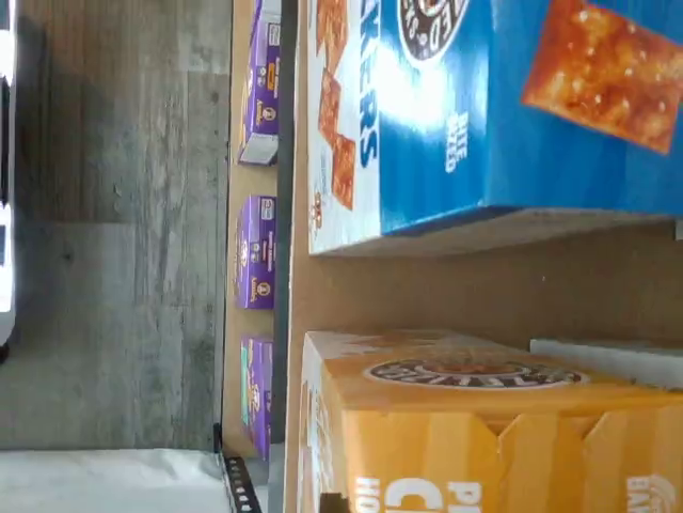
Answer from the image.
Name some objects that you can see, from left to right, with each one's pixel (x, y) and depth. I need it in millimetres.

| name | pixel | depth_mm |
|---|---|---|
| purple box | [255, 239] | 782 |
| purple box | [258, 350] | 800 |
| purple box | [259, 127] | 790 |
| blue cracker box | [434, 125] | 166 |

